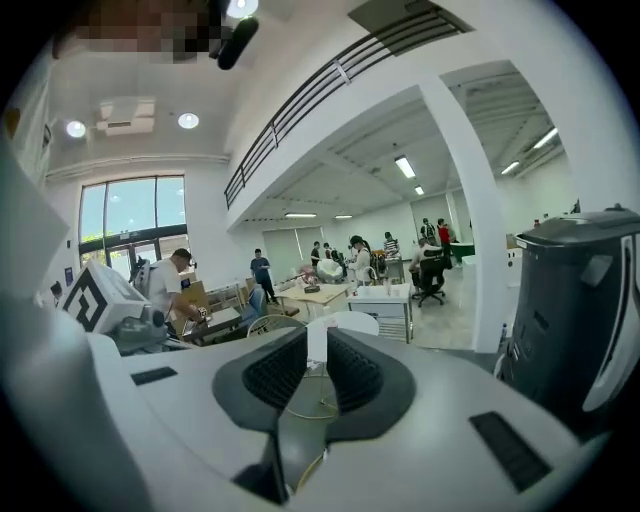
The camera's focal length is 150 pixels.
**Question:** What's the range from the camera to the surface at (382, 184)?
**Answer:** 3824 mm

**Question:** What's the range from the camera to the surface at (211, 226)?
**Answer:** 4148 mm

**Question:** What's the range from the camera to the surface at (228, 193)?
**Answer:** 4328 mm

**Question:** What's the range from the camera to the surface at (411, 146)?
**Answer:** 2169 mm

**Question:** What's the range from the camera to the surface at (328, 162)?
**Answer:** 2181 mm

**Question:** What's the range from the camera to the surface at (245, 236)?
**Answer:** 4909 mm

